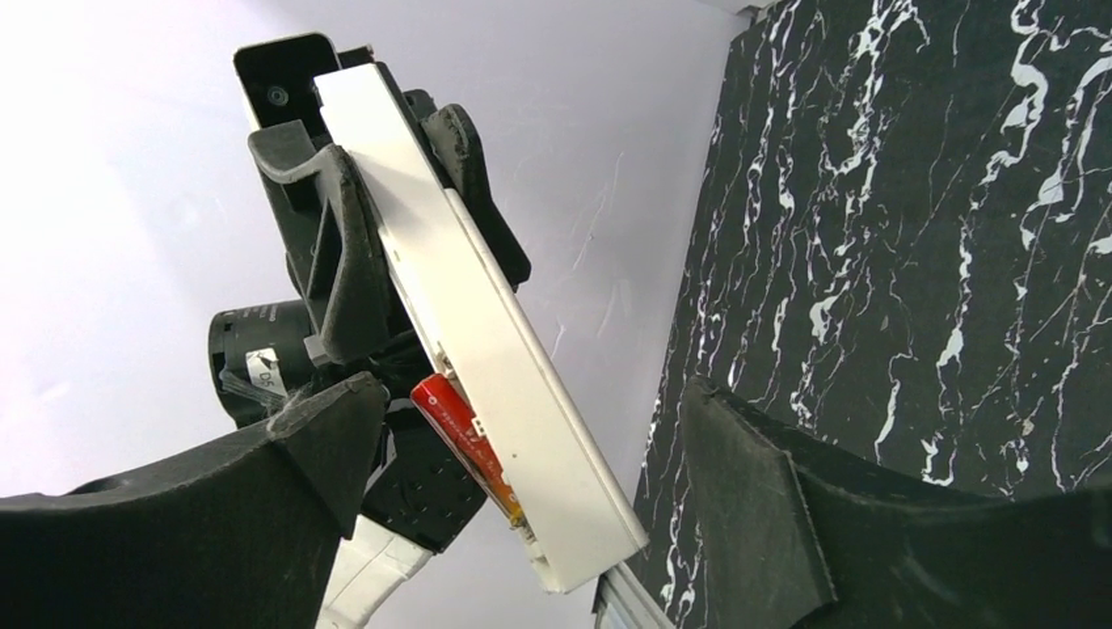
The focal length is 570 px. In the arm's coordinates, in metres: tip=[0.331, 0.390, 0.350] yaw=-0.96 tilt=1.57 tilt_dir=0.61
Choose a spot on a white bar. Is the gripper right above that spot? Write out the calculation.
White bar: at (460, 302)
Going straight down, the gripper lands at: (527, 387)
Error right in the image ≈ 0.016 m, ignoring height (the point only appears left of the landing spot because of the viewpoint)
Error up in the image ≈ 0.009 m
Image right, in the arm's axes = (cos(yaw), sin(yaw)) = (cos(-0.96), sin(-0.96)) = (0.574, -0.819)
Image up, in the arm's axes = (-sin(yaw), cos(yaw)) = (0.819, 0.574)
Move = error right * image right + error up * image up = 0.016 * (0.574, -0.819) + 0.009 * (0.819, 0.574) = (0.017, -0.008) m
New position = tip + move = (0.331, 0.390) + (0.017, -0.008) = (0.348, 0.382) m
Length of the move = sqrt(0.017^2 + (-0.008)^2) = 0.019 m
Lined up (within 0.02 m)? 0.019 < 0.02, so yes
